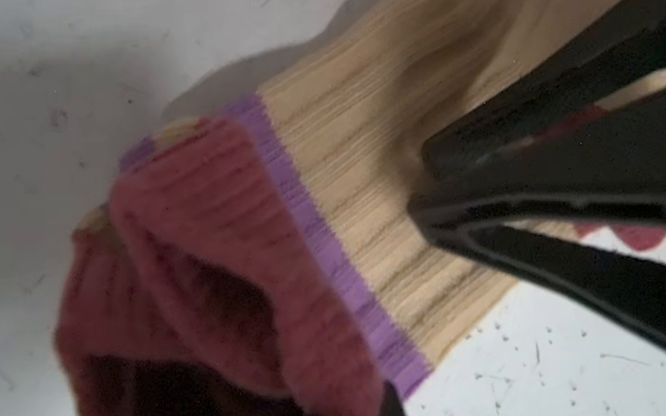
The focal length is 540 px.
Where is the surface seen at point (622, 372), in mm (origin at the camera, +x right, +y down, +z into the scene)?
(94, 48, 185)

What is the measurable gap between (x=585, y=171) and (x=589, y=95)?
0.026 metres

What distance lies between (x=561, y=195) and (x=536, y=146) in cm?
1.2

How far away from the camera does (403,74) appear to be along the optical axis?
13.5 centimetres

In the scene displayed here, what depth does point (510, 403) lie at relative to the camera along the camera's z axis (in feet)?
0.580

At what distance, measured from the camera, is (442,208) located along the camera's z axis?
4.66 inches

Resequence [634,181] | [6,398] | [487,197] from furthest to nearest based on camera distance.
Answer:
[6,398] > [487,197] > [634,181]

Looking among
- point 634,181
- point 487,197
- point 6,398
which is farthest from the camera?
point 6,398

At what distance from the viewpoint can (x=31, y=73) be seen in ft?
0.400

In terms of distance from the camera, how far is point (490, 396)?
0.175 m

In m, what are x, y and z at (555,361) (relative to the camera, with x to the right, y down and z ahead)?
(0.069, 0.043, 0.177)

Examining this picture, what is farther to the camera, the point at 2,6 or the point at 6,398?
the point at 6,398

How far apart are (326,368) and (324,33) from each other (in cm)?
7.9

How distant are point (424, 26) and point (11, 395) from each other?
0.129 meters

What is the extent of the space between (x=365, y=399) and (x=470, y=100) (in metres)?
0.081

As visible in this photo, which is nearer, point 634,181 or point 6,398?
point 634,181

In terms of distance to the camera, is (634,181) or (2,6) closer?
(634,181)

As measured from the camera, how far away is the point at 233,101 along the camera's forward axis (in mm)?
133

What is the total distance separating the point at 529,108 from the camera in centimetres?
11.3

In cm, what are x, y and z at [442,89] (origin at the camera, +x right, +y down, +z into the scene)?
(2.9, -2.9, 13.7)

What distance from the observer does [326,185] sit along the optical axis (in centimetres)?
13.5

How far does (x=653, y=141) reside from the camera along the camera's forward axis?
0.261ft

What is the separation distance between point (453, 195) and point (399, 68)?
0.037 meters
